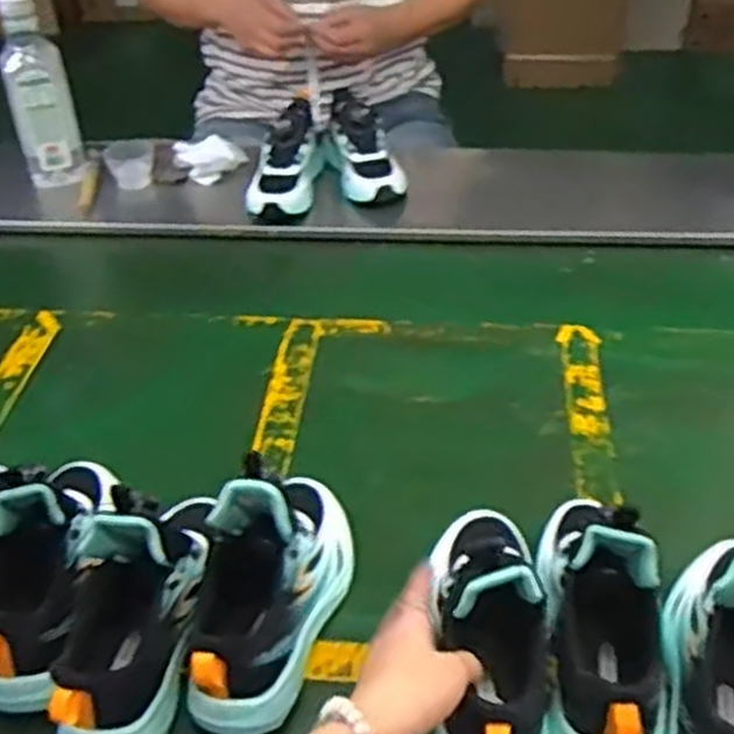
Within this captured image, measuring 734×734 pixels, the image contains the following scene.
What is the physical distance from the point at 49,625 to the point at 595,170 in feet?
4.056

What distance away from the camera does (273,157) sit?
3.808 ft

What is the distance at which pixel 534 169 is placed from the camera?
1564mm

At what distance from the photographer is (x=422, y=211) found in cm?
153.5

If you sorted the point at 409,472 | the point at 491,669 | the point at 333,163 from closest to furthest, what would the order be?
the point at 491,669 < the point at 409,472 < the point at 333,163

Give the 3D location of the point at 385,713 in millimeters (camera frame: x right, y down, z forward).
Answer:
(10, 189, 501)

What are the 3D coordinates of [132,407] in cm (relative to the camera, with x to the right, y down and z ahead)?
(-24.7, 4.2, 96.7)

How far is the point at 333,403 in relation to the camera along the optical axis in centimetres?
92.2

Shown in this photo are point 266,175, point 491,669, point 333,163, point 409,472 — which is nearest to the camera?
point 491,669

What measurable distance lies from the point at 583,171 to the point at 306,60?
50.7cm

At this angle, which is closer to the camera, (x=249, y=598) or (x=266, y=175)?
(x=249, y=598)

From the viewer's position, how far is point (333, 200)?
4.179 feet

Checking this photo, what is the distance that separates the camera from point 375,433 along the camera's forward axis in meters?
0.889

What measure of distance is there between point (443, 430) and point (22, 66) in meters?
0.699

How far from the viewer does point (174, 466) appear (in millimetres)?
977

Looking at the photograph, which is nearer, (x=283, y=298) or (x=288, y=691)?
(x=288, y=691)

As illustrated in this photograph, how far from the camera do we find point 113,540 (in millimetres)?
635

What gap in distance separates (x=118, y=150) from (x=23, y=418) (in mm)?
488

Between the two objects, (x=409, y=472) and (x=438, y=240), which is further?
(x=438, y=240)

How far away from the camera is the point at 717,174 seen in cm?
158.3

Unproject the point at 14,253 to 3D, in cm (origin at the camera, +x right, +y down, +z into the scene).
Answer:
(-43.3, -14.0, 113.1)

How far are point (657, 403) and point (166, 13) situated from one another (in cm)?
105.4

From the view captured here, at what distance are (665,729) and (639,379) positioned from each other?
409 mm
